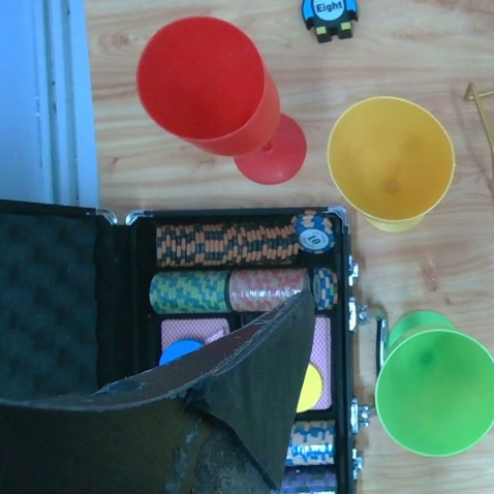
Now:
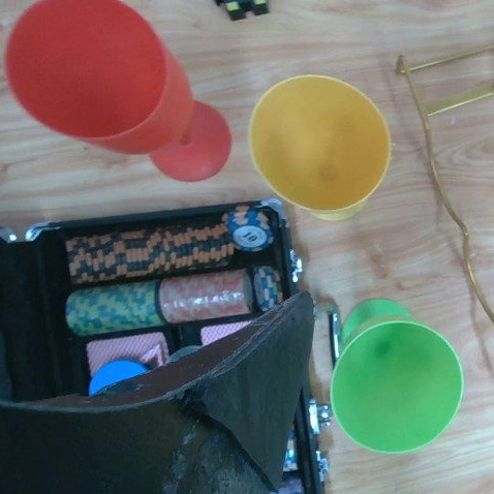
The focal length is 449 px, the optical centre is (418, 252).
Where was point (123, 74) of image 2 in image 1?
[224, 86]
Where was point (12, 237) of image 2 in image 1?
[115, 220]
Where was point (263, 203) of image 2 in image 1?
[329, 209]
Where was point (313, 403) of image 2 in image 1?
[355, 403]
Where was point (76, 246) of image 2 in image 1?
[165, 233]
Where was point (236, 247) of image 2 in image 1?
[300, 248]
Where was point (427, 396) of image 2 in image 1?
[465, 407]
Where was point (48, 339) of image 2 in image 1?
[131, 313]
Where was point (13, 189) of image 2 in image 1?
[119, 179]
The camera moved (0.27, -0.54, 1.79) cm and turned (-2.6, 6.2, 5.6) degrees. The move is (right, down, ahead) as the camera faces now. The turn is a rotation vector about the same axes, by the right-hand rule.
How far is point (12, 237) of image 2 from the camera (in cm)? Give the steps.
In image 1: (115, 220)
Lens distortion: too large to triangulate
Depth by eye ≈ 35.4 cm
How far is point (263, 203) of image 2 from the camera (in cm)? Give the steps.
In image 1: (329, 209)
Lens distortion: small
Corrected for the turn = (329, 209) rotated by (2.6, -6.2, -5.6) degrees = (272, 198)
Disparity in x = 272 - 263 = 9 px, too small to triangulate
Depth by eye ≈ 38.6 cm
